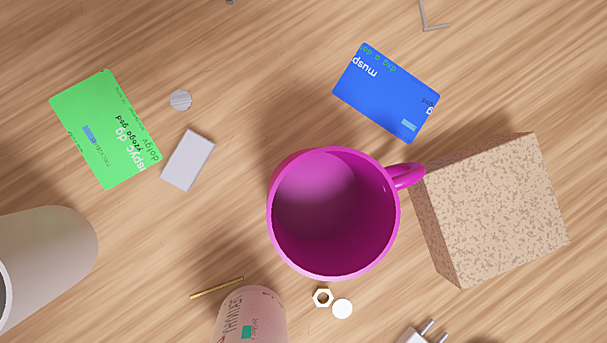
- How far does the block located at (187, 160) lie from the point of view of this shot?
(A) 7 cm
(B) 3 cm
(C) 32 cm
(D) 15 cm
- C
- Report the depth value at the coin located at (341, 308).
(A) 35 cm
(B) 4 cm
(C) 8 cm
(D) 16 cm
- A
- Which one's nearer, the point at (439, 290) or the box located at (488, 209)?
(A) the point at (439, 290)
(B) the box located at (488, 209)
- B
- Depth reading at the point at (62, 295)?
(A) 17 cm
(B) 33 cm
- B
